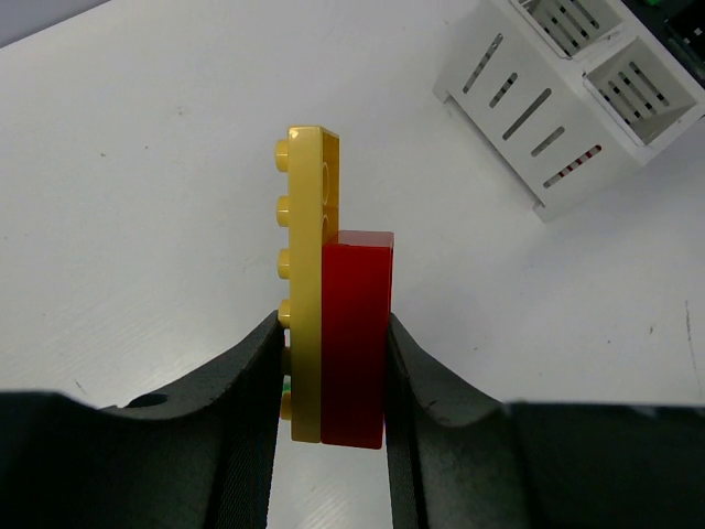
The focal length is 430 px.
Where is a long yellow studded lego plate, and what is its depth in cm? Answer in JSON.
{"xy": [310, 153], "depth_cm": 11.7}
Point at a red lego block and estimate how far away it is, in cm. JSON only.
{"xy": [356, 303], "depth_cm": 12.4}
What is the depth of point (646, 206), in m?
0.48
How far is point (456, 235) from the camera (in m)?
0.43
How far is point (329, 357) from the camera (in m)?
0.13
